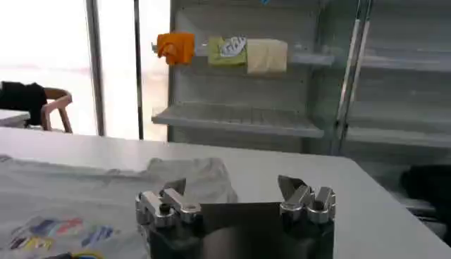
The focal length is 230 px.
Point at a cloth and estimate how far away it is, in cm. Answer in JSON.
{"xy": [266, 49], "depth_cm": 111.4}
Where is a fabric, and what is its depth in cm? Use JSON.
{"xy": [68, 204], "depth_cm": 39.1}
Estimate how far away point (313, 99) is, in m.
1.46
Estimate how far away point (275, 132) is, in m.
1.21
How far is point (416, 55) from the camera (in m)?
1.16
